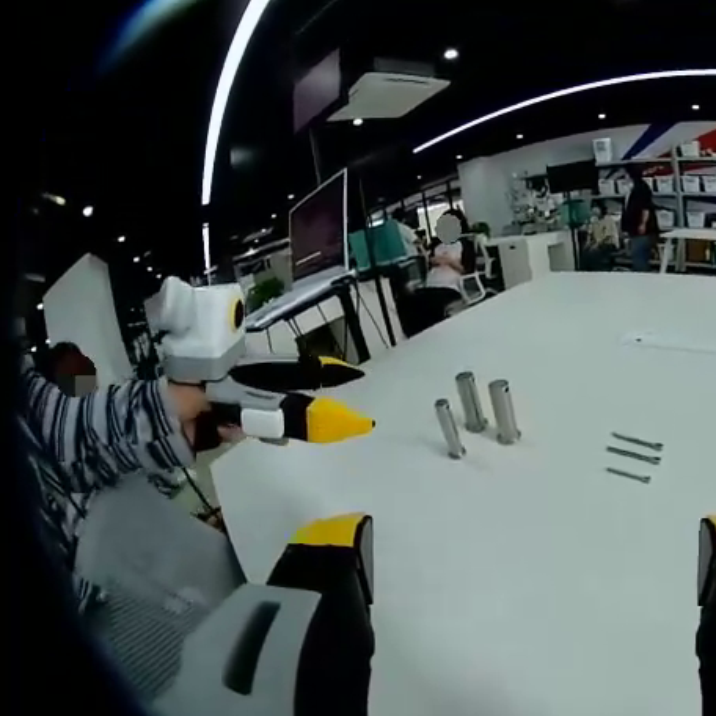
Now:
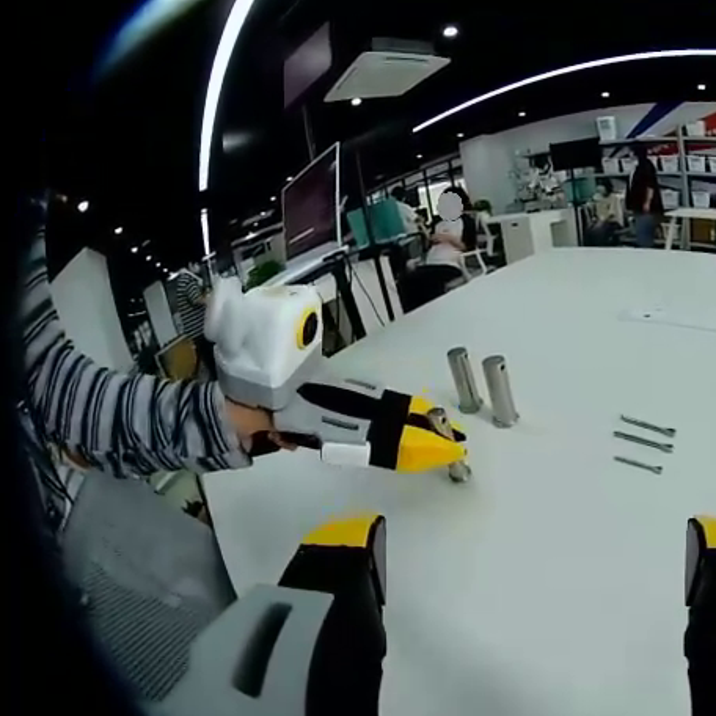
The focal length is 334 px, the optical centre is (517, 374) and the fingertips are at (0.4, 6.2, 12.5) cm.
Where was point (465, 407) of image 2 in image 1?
[471, 426]
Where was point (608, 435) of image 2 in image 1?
[601, 450]
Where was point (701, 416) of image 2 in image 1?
[687, 432]
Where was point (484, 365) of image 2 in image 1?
[490, 388]
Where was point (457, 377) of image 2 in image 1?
[464, 399]
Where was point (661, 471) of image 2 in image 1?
[649, 481]
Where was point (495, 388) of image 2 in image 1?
[499, 409]
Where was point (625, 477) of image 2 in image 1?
[615, 487]
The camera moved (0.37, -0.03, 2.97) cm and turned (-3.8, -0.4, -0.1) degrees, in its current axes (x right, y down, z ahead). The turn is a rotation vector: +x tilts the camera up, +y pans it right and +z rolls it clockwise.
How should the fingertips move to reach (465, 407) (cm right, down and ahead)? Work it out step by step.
In image 1: (471, 426)
Lens distortion: small
With the camera's turn undone = (471, 426) rotated by (3.8, 0.4, 0.1) degrees = (474, 403)
Disparity in x = 474 - 465 = 9 px, too small to triangulate
Estimated depth ≈ 33.0 cm
Right of the camera = (x - centre x) · depth / focal length = (465 - 517) · 33.0 / 334 = -5.1 cm
Down from the camera = (y - centre y) · depth / focal length = (407 - 374) · 33.0 / 334 = 3.3 cm
From the fingertips = (right, down, depth) - fingertips = (-5.1, 3.3, 33.0) - (0.4, 6.2, 12.5) = (-5.5, -2.9, 20.5) cm
Is that point where the fingertips would close? no
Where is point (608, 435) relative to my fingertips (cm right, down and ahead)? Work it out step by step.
In image 1: (601, 450)
Lens distortion: small
With the camera's turn undone = (601, 450) rotated by (3.8, 0.4, 0.1) degrees = (602, 427)
Disparity in y = 427 - 435 = -8 px, too small to triangulate
Estimated depth ≈ 26.9 cm
Right of the camera ≈ 7.6 cm
Down from the camera ≈ 5.1 cm
From the fingertips = (right, down, depth) - fingertips = (7.6, 5.1, 26.9) - (0.4, 6.2, 12.5) = (7.2, -1.1, 14.4) cm
Is that point where the fingertips would close? no
